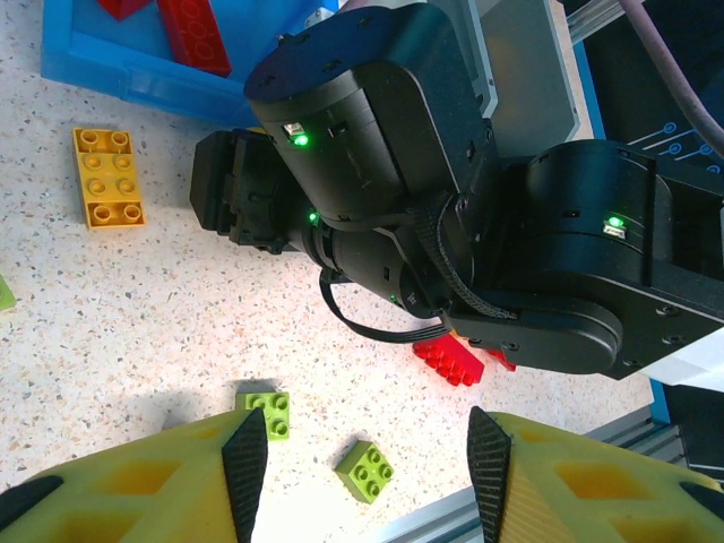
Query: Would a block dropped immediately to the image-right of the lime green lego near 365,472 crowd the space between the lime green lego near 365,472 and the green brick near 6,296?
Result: no
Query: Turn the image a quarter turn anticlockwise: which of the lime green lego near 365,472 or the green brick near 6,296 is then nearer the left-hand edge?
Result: the green brick
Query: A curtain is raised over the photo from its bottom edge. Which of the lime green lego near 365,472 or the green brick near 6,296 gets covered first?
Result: the lime green lego
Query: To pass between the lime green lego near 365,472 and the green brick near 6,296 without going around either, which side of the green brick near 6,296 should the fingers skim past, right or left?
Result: right
